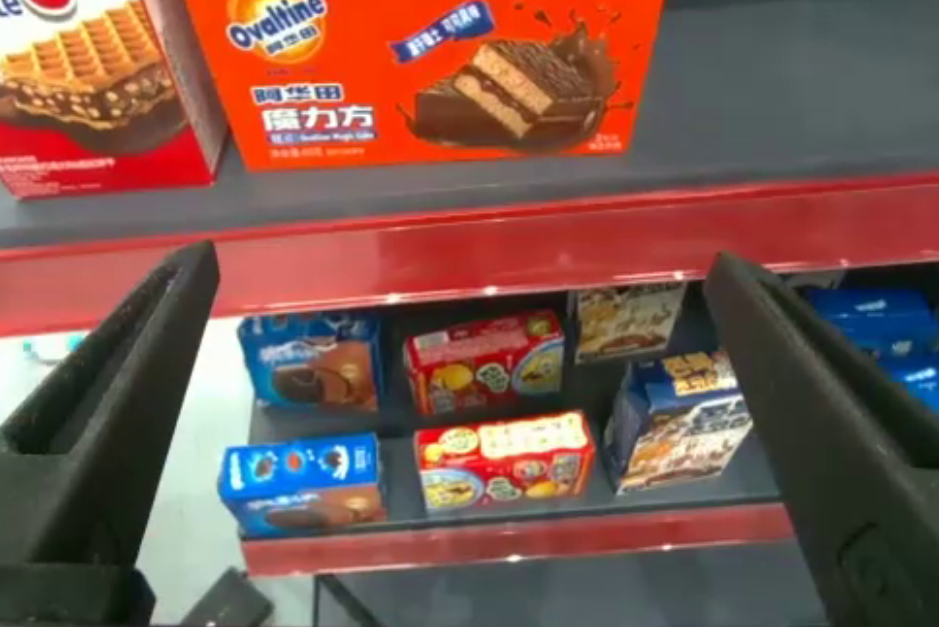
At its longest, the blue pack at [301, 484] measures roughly 12.1 cm.
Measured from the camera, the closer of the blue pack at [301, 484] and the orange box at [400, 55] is the orange box.
